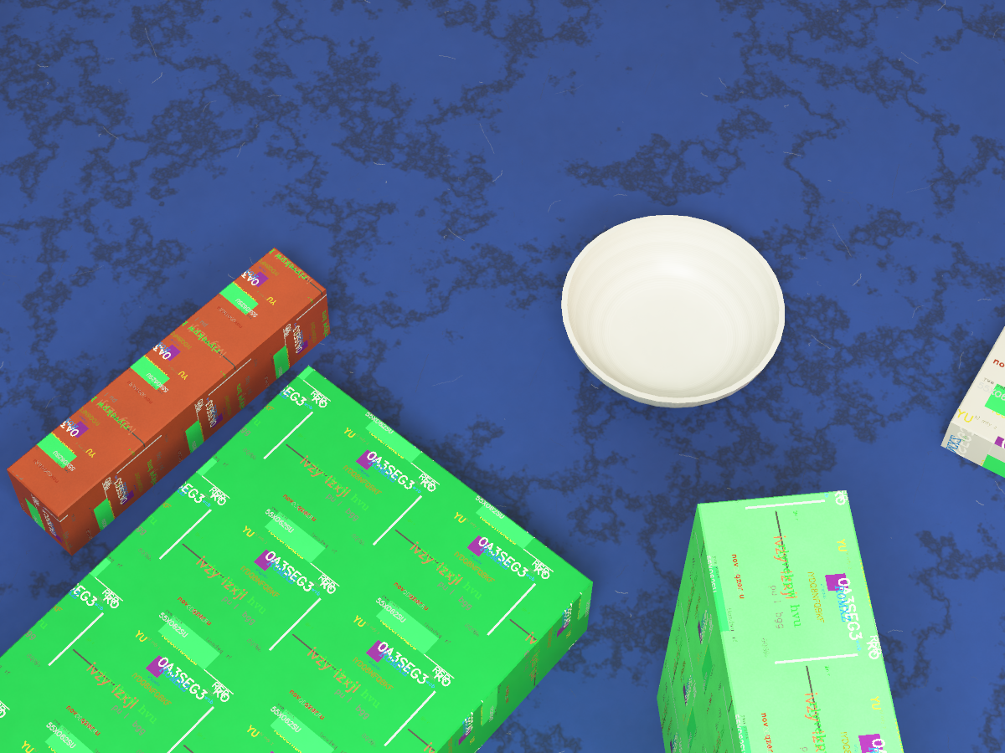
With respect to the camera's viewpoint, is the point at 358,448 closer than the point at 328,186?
Yes

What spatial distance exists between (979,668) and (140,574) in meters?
0.411

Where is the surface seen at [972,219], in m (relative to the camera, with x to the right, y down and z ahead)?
(0.262, -0.088, 1.172)

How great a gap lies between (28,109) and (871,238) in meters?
0.483

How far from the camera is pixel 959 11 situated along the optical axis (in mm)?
1250

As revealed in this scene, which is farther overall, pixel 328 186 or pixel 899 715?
pixel 328 186

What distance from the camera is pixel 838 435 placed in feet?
3.607

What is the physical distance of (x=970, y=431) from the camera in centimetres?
107.2

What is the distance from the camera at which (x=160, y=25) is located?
123.4cm

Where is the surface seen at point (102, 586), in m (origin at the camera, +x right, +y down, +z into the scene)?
(-0.188, 0.098, 0.986)

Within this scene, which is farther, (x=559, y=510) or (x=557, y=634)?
(x=559, y=510)

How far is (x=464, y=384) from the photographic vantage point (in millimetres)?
1111

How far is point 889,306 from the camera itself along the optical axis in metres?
1.141

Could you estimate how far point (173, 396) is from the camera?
3.455 feet

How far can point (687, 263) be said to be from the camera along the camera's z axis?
1.139m

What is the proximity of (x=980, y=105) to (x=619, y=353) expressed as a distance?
27.5 cm

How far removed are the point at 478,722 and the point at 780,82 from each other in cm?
44.7
